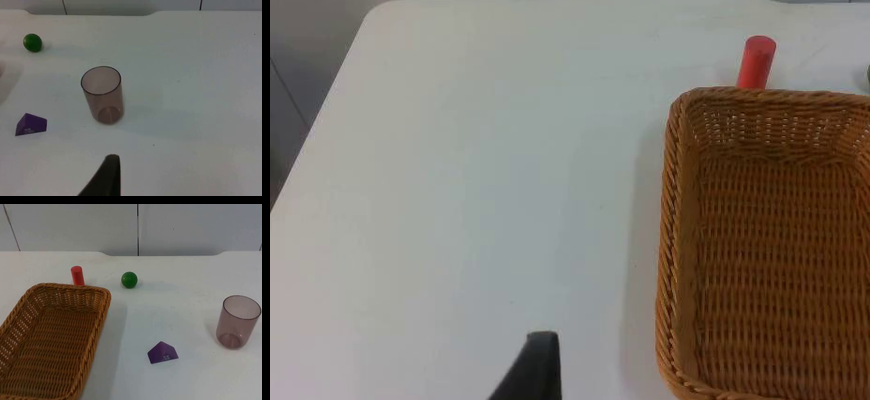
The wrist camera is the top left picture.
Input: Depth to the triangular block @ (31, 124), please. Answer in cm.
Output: 46.5 cm.
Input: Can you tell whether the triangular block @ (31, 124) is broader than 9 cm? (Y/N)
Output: N.
